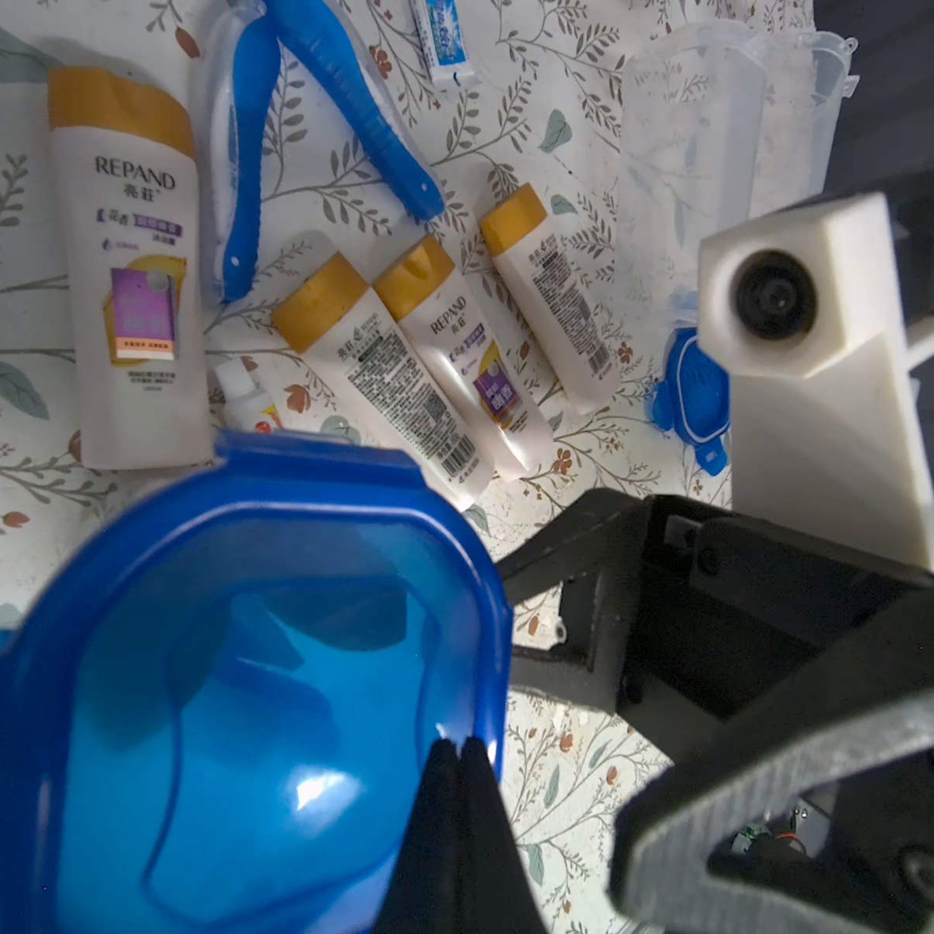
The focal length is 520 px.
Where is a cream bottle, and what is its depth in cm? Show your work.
Position in the image: (528, 254)
Endpoints: (502, 202), (603, 404)
Span in pixels = sqrt((603 - 502)^2 + (404 - 202)^2) = 226 px
Physical span ≈ 11.7 cm
Distance = focal length * physical span / span in pixels = 520 * 11.7 / 226 = 26.9 cm
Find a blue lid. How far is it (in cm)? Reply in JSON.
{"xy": [689, 416], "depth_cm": 38.9}
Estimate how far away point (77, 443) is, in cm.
18.0
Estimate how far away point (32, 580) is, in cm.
17.4
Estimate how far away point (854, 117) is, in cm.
53.9
